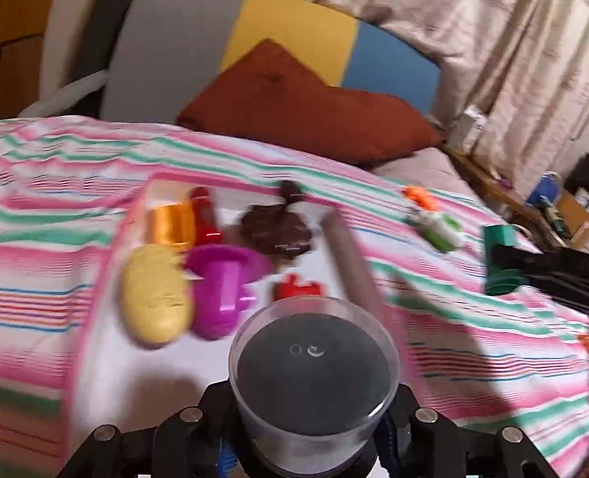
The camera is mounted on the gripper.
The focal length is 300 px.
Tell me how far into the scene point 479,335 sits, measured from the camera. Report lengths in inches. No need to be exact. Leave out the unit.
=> 11
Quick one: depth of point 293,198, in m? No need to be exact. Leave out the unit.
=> 0.21
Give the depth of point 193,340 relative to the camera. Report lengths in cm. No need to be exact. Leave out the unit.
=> 17
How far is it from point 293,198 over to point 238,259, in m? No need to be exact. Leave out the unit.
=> 0.07
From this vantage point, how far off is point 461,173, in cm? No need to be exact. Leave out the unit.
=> 105
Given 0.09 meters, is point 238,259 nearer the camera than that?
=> no
